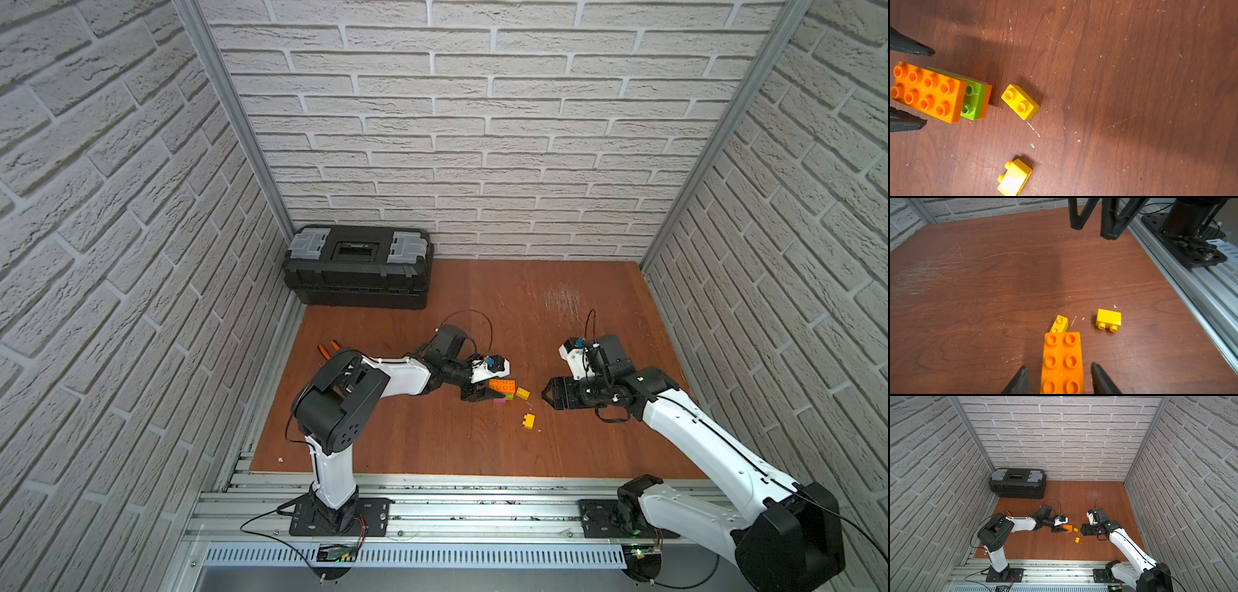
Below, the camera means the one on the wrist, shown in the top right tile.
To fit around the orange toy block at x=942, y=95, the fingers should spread 3.3 cm.
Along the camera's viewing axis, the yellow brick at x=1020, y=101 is 18.3 cm out.
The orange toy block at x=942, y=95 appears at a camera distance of 16.0 cm.
